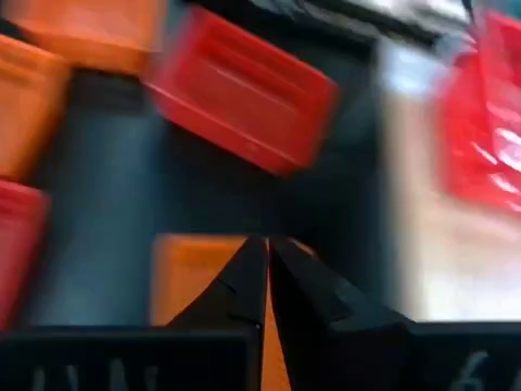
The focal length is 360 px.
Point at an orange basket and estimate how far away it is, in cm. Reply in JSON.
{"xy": [99, 32], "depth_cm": 31.4}
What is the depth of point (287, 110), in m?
0.40
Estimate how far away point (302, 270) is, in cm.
8.0
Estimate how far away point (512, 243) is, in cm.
21.9
